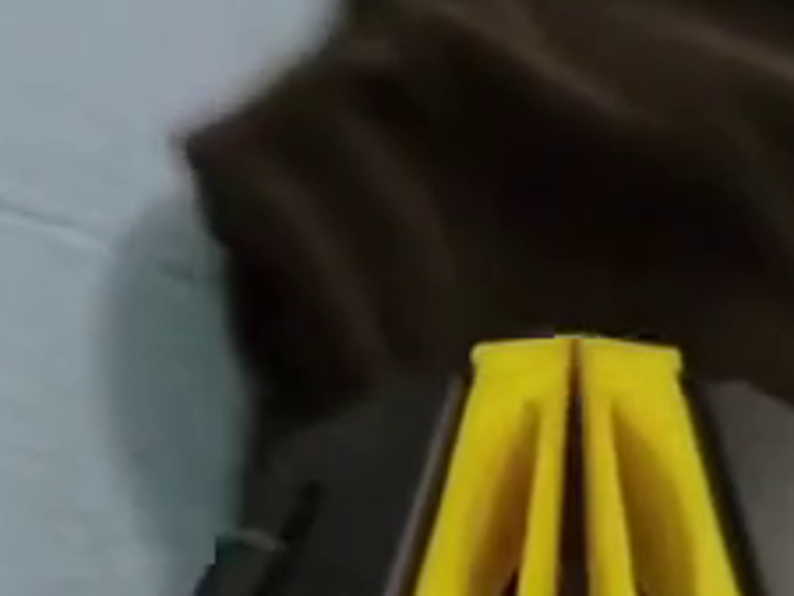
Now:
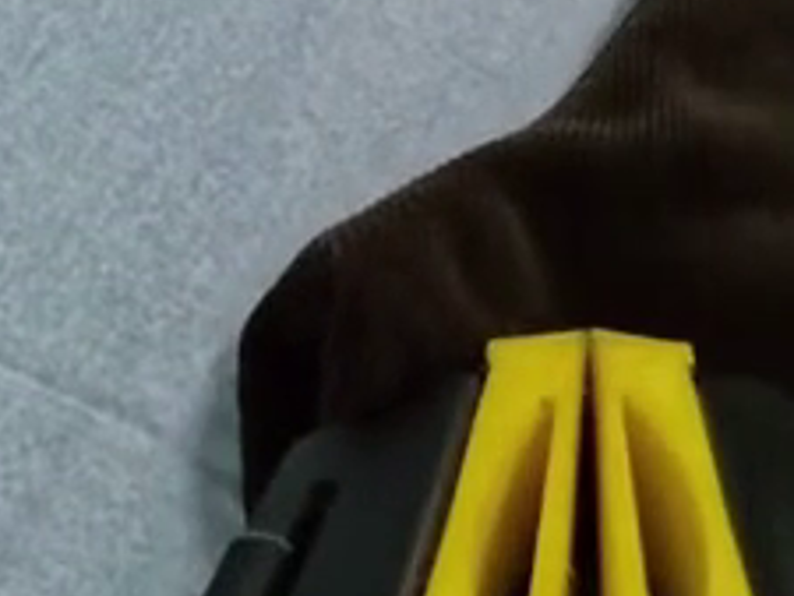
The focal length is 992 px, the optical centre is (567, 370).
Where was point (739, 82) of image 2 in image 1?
[394, 8]
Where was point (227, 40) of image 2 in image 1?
[74, 34]
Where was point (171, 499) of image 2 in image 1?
[62, 281]
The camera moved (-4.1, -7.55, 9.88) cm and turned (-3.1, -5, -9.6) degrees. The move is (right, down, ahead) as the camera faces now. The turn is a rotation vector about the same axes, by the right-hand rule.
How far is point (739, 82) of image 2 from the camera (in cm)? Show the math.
Same point in image 1: (394, 8)
Lens distortion: too large to triangulate
Depth ≈ 18.9 cm
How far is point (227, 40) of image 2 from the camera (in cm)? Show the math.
Same point in image 1: (74, 34)
Lens distortion: too large to triangulate
Depth ≈ 17.7 cm
